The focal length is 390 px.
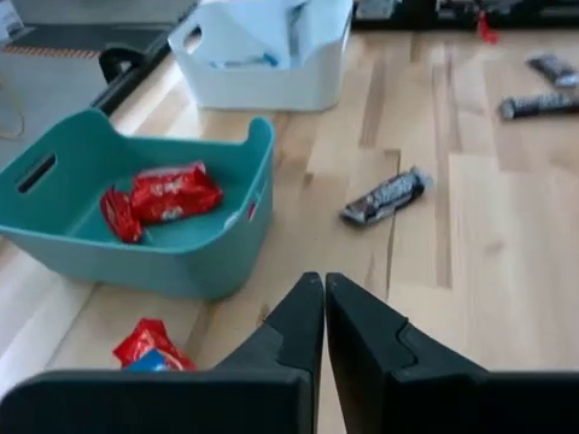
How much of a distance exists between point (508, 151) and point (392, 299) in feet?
0.663

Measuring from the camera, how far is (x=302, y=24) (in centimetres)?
50.0

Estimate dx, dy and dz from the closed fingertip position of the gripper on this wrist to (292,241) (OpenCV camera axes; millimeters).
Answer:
(-7, 0, 211)

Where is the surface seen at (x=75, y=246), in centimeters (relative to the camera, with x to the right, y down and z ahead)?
(-13.3, 1.8, 24.0)

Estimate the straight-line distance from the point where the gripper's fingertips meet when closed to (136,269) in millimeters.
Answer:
180

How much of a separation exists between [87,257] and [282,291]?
135 millimetres

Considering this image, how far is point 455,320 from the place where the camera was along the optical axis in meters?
0.259

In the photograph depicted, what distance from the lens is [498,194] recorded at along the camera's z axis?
1.087ft

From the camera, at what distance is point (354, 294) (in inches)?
3.52

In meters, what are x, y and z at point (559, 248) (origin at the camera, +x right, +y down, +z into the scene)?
(0.200, 0.024, 0.288)

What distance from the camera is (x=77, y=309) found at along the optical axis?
0.977ft

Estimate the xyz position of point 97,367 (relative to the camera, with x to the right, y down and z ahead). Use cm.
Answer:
(-13.1, 10.3, 26.3)

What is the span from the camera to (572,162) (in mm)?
349

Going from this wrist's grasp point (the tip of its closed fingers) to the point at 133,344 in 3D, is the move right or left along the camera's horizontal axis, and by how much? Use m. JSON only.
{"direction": "left", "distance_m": 0.110}

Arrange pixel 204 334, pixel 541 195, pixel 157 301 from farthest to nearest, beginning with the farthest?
pixel 541 195
pixel 157 301
pixel 204 334

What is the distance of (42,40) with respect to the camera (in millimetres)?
3142

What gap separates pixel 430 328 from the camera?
0.844ft

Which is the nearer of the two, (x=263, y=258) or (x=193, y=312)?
(x=193, y=312)

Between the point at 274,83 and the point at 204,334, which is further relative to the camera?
the point at 274,83

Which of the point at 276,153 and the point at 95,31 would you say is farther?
the point at 95,31

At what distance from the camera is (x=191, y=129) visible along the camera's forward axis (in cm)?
45.2

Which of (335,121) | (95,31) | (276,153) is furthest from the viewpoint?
(95,31)

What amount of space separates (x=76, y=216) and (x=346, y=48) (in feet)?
1.354

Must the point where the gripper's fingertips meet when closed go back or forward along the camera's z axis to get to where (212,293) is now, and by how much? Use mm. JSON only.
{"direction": "forward", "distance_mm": 166}

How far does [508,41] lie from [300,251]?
0.431 meters

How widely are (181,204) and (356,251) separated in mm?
154

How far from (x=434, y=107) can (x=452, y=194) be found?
0.448ft
